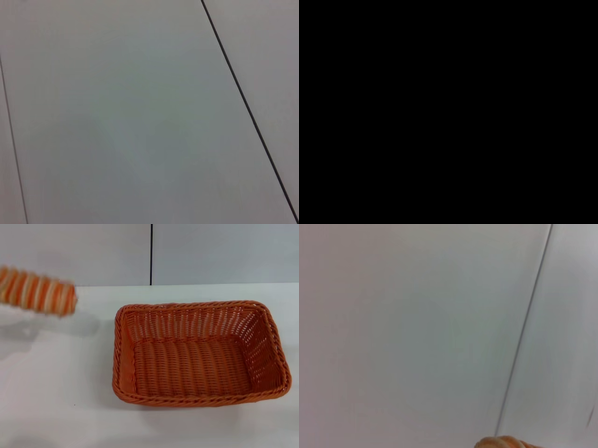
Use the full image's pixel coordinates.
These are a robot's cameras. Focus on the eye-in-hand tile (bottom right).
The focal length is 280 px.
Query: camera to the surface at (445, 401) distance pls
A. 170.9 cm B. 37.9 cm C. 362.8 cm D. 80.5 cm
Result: B
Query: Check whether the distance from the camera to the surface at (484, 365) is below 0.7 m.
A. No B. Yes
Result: B
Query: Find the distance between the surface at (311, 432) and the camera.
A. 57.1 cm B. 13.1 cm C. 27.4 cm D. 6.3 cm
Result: C
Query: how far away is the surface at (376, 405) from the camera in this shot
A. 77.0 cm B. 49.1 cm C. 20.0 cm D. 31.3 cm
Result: D
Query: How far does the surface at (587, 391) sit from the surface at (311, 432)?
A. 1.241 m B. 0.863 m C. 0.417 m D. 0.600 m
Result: D
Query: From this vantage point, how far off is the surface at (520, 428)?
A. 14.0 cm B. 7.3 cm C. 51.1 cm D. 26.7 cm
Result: C
